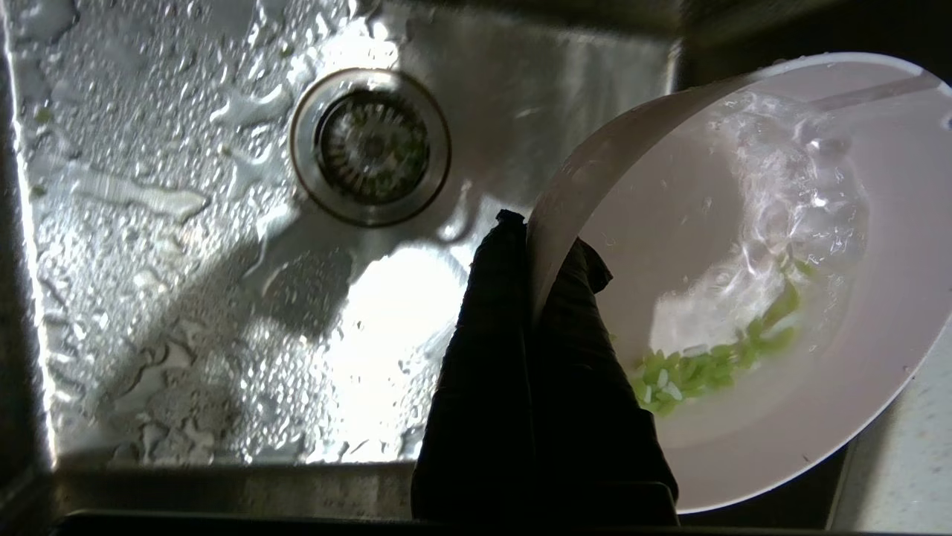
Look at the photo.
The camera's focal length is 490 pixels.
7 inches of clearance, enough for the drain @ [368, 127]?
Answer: Yes.
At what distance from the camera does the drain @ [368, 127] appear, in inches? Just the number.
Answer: 14.2
